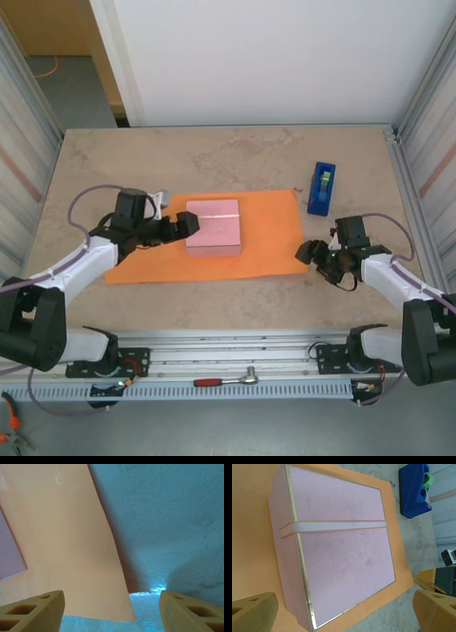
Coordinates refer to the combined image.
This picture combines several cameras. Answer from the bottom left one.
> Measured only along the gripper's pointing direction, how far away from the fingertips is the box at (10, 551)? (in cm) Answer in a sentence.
The gripper's remaining advance to be level with the box at (10, 551) is 11.2 centimeters.
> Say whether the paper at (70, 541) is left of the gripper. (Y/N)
Y
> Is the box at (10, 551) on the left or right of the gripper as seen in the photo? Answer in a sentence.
For alignment with the box at (10, 551), the direction of travel is left.
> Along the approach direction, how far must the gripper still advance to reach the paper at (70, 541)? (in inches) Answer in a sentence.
In the gripper's forward direction, the gap from the tips to the paper at (70, 541) measures 2.5 inches.
